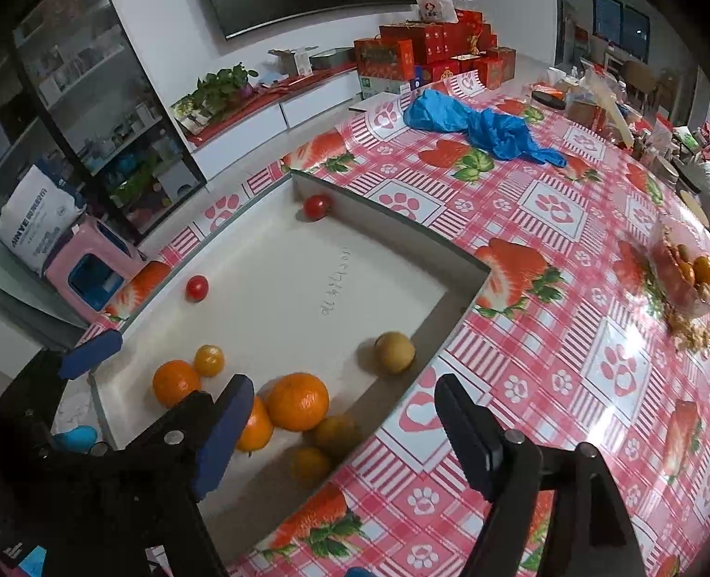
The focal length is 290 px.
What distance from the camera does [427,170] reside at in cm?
29.8

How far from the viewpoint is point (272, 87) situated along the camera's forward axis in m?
1.323

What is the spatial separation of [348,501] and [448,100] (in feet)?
1.603

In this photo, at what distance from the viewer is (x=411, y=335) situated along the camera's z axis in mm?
195

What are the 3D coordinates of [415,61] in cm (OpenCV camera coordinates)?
(39.9, -144.4, 137.4)

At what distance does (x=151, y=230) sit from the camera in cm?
119.2

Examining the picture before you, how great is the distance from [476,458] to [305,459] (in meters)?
0.110

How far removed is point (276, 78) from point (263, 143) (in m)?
0.518

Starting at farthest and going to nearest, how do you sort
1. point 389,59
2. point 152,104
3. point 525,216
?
point 389,59 → point 152,104 → point 525,216

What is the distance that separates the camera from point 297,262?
24.4 centimetres

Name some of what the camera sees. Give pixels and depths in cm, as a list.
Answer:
- pink strawberry-print cloth (560,247): 21.9 cm
- blue plastic bag (481,121): 32.4 cm
- brownish-yellow fruit (393,352): 17.0 cm
- shallow white tray (304,284): 23.1 cm

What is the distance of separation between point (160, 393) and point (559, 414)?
0.928ft

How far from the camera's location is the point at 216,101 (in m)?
1.181

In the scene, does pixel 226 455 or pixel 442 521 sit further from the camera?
pixel 442 521

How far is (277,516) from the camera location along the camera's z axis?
0.451 feet

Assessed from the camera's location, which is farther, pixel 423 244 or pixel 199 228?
pixel 199 228

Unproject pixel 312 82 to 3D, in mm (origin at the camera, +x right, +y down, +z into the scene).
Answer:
(-225, -1189, 1327)

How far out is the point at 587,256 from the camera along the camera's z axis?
21.0 centimetres
